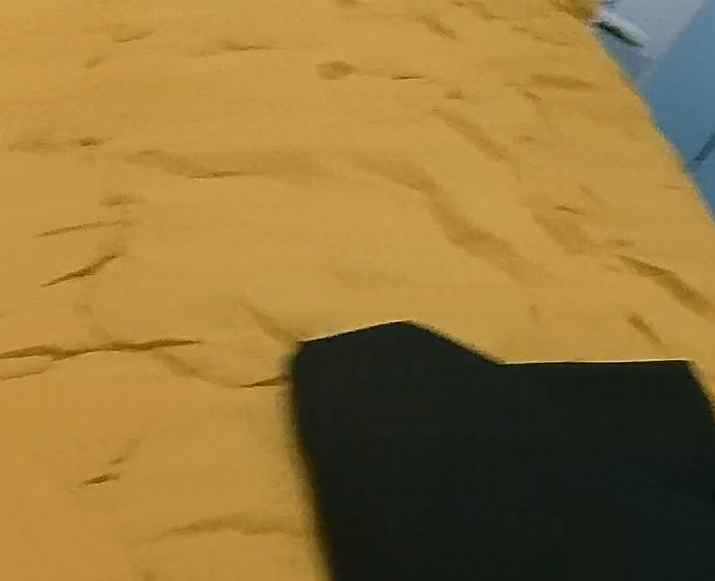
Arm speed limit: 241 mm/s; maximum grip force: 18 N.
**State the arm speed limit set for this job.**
The arm speed limit is 241 mm/s.

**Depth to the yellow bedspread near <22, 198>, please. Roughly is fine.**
About 348 millimetres from the camera.

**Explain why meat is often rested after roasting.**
Resting lets the juices settle back through the meat so that fewer run out when it is cut.

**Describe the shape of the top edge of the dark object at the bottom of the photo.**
It has a raised, angled peak on the left and a flat, straight edge on the right.

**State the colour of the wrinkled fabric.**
Mustard yellow

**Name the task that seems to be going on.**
Possibly making a bed

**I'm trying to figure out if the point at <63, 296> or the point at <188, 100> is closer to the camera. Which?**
Should be the point at <63, 296>.

